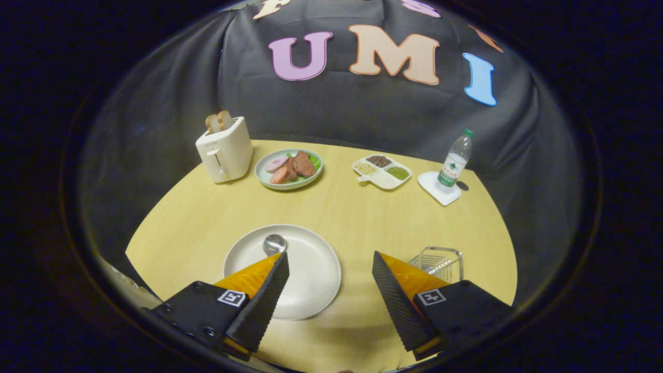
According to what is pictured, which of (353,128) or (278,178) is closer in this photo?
(278,178)

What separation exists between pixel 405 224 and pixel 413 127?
50.8cm

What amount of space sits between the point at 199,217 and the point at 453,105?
1002 millimetres

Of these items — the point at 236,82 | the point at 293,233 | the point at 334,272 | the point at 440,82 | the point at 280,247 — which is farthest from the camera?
the point at 236,82

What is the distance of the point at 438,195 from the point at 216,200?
2.161 feet

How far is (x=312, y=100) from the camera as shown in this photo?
64.1 cm

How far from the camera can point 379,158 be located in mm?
595

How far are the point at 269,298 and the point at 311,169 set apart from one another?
446mm

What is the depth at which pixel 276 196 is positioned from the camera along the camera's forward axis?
17.19 inches

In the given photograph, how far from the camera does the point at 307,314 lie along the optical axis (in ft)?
0.651

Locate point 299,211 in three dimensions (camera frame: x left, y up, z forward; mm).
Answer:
(86, -49, 400)

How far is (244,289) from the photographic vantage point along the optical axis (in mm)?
75

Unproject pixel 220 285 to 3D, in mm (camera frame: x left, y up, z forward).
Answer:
(73, -67, 74)

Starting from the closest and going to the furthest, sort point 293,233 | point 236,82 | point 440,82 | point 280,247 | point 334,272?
point 334,272 < point 280,247 < point 293,233 < point 440,82 < point 236,82

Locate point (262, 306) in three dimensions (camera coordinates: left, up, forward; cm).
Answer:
(4.2, -7.5, 7.0)

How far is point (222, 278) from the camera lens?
23.7cm

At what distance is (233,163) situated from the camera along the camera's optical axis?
436mm

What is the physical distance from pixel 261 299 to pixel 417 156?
819 mm

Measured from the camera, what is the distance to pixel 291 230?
32.7 centimetres

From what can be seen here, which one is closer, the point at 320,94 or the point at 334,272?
the point at 334,272

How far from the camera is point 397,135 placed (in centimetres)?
67.5

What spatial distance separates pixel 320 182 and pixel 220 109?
842mm

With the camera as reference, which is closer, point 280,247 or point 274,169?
point 280,247
